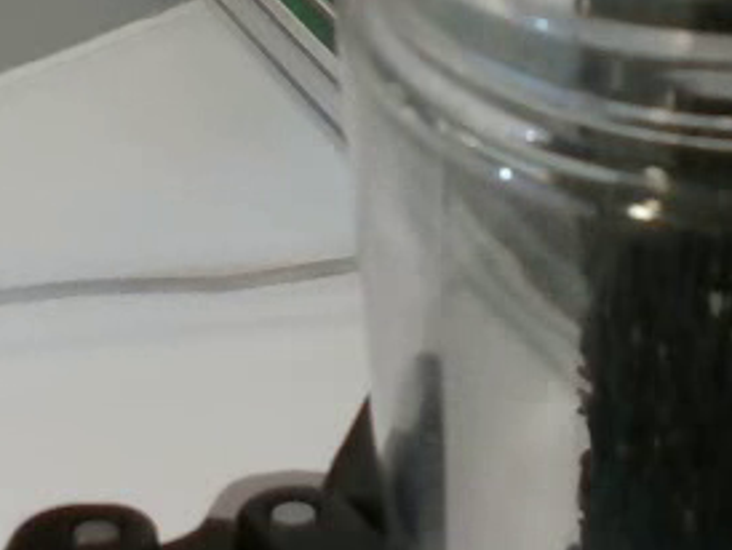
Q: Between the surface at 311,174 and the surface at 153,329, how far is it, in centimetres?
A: 11.9 cm
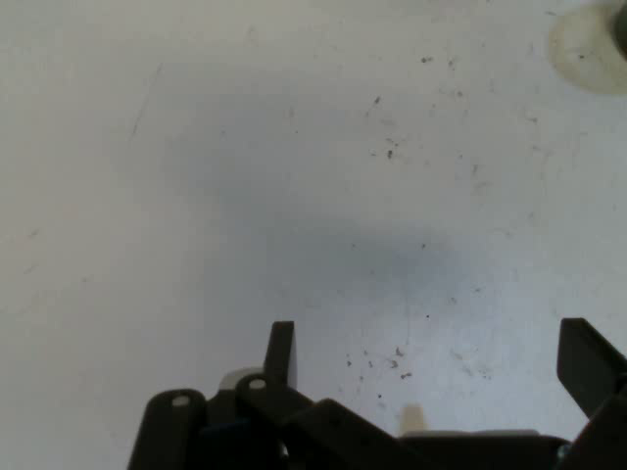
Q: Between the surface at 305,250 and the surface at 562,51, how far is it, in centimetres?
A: 20.6 cm
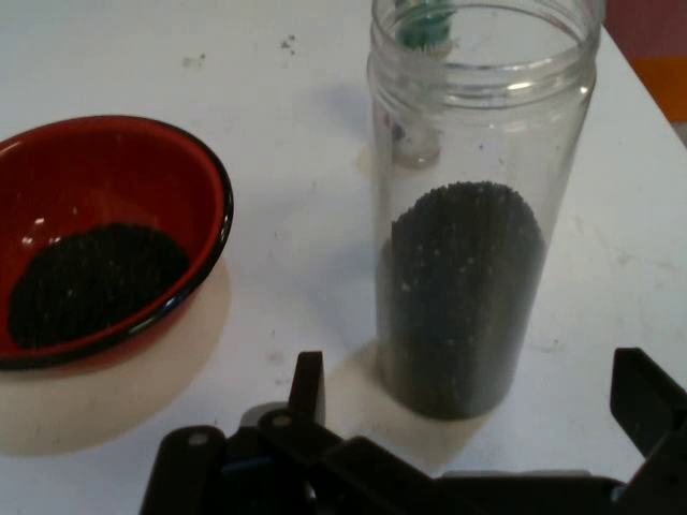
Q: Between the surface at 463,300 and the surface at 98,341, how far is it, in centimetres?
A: 14.3 cm
